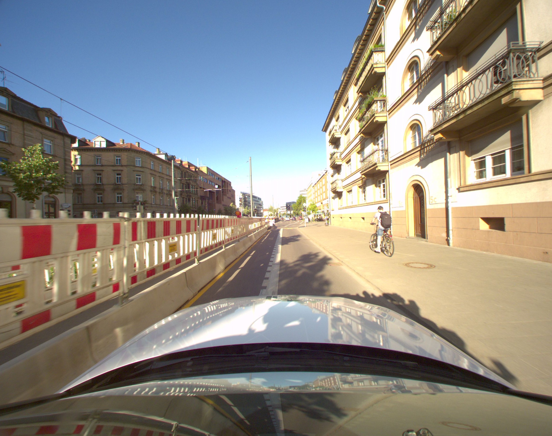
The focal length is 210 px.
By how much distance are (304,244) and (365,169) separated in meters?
7.89

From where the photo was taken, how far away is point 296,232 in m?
20.2

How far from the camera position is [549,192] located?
5.35m

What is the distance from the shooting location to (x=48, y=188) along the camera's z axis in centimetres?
1278

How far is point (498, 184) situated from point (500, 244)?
6.18 feet

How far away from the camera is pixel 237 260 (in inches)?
295

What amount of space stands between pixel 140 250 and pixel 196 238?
1.76m

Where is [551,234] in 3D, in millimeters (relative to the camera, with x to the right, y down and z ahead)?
(6961, 444, 5287)

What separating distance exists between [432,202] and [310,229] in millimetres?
14143

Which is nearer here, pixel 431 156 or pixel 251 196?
pixel 431 156

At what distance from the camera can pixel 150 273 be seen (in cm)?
298

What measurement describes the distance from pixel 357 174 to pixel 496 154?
499 inches

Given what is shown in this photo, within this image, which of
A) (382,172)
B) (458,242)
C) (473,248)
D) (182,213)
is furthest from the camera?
(182,213)

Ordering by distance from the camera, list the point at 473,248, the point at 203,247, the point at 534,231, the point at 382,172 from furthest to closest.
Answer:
the point at 382,172 → the point at 473,248 → the point at 534,231 → the point at 203,247

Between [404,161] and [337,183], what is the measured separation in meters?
15.0

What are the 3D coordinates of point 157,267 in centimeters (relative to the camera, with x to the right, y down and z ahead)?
(-188, 78, 317)

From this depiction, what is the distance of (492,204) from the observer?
6781mm

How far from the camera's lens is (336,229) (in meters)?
21.0

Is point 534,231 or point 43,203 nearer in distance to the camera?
point 534,231

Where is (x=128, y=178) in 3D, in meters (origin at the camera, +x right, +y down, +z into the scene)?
(-29.92, -7.58, 40.91)

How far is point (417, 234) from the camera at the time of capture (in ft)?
36.8

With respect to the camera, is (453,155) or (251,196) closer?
(453,155)

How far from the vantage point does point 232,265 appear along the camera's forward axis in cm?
672
